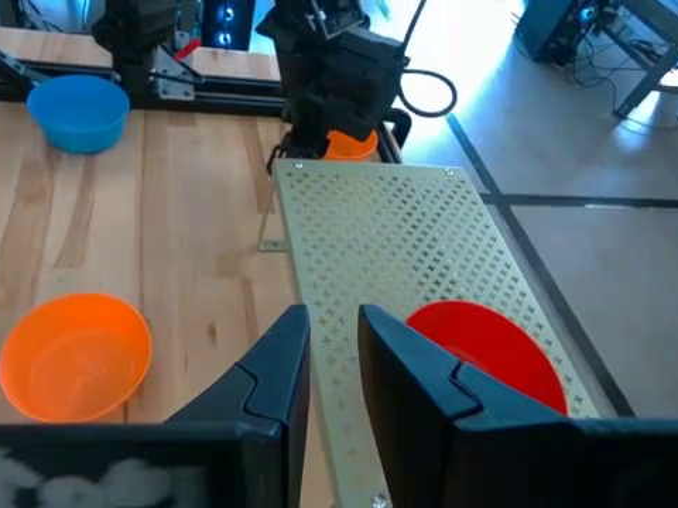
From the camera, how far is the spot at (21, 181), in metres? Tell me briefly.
Looking through the camera, the spot at (21, 181) is about 0.516 metres away.
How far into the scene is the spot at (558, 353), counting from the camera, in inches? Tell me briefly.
The distance from the camera to the spot at (558, 353) is 15.7 inches.
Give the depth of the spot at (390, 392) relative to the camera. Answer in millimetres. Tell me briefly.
The spot at (390, 392) is at a depth of 84 millimetres.
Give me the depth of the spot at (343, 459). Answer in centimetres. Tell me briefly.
Measured from the camera, the spot at (343, 459) is 29.6 centimetres away.
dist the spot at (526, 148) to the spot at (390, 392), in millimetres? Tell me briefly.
Measured point to point, the spot at (526, 148) and the spot at (390, 392) are 2852 millimetres apart.
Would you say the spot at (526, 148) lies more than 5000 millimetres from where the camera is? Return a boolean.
false
